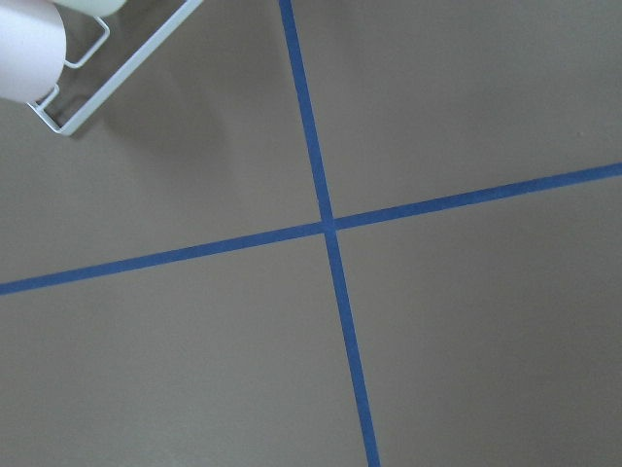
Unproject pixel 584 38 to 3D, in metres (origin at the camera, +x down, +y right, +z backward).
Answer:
(-0.150, 0.208, -0.342)

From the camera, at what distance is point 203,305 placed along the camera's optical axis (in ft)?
1.183

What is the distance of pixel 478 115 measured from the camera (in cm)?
34.7

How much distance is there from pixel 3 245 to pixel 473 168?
37.7 cm

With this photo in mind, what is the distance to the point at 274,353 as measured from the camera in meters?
0.362

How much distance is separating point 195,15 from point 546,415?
1.371 feet

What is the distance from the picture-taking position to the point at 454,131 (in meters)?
0.348

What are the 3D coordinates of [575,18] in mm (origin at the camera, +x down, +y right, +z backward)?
(-165, 201, -341)

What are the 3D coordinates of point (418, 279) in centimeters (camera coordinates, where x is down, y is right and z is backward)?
(3.4, 8.4, -35.5)

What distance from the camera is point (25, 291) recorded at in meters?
0.364

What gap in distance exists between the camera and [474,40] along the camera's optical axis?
0.344 m

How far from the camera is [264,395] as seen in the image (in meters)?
0.364

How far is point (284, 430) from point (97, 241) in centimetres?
21.2

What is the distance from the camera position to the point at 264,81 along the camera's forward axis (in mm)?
349

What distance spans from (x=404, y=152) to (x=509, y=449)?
0.251m

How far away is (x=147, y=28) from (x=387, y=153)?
20.9 cm

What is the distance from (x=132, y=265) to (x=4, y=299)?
0.360ft

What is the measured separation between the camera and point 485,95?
0.346 m
